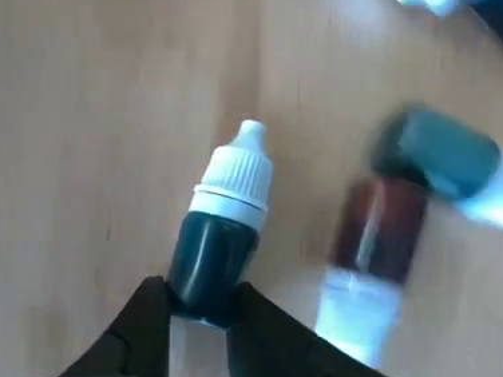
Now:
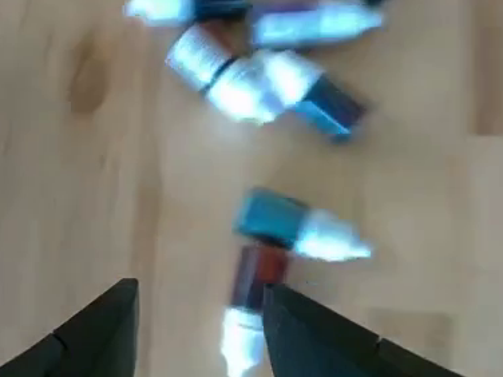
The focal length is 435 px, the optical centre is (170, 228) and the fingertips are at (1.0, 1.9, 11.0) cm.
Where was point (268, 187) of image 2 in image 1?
[434, 109]
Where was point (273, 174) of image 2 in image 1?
[425, 87]
